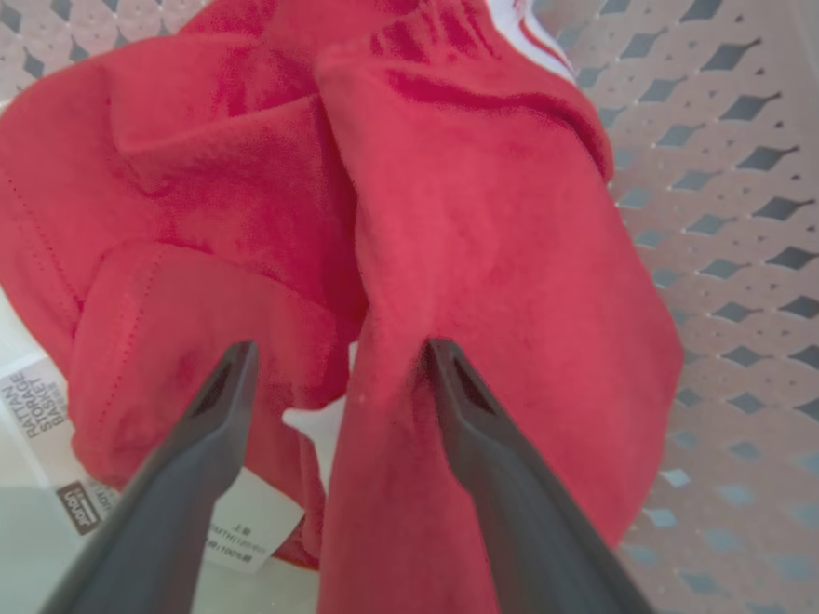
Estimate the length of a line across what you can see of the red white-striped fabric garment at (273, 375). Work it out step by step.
Real size ≈ 16.7 cm
Endpoints: (82, 464), (619, 215)
Size in pixels = √((619 − 82)² + (464 − 215)²) = 592 px
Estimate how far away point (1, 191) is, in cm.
12.9
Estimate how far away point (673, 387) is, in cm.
12.6
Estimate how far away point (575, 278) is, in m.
0.110
